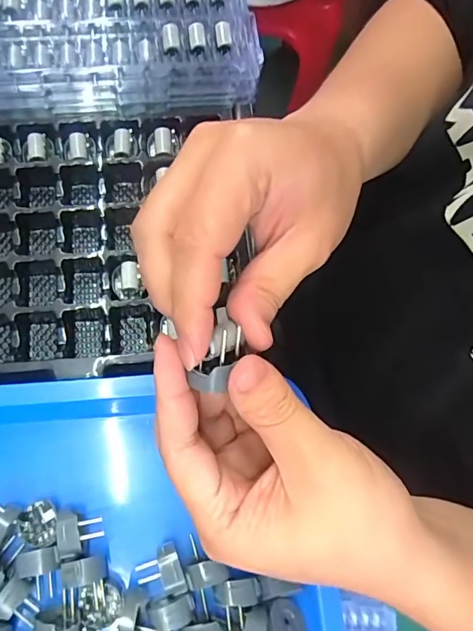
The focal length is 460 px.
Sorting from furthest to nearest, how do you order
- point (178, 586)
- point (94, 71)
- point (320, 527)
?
point (94, 71) → point (178, 586) → point (320, 527)

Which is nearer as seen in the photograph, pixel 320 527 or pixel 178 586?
pixel 320 527

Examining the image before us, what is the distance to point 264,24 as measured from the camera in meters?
0.802

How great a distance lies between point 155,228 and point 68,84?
21.5cm

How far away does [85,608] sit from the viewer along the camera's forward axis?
0.905 feet

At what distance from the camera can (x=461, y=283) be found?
0.981 ft

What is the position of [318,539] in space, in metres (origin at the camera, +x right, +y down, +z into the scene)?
(0.029, 0.088, 0.188)

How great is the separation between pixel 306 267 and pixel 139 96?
0.221 meters

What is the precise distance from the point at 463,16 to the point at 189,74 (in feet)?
0.600

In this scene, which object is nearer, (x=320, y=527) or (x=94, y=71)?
(x=320, y=527)

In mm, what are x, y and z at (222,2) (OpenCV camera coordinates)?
(-15, -241, 350)

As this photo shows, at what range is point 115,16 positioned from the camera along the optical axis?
33.1 centimetres

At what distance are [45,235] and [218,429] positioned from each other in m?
0.213

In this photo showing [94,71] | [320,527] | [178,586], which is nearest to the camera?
[320,527]

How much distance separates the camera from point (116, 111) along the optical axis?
13.43 inches

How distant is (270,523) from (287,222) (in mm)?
124

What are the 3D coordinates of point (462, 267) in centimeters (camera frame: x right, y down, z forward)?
(13.0, -2.9, 29.6)

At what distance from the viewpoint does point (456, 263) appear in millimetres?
300

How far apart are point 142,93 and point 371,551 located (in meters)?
0.324

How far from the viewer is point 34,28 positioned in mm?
322

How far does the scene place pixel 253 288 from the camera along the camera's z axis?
0.652 ft

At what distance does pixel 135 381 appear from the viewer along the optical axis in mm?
293
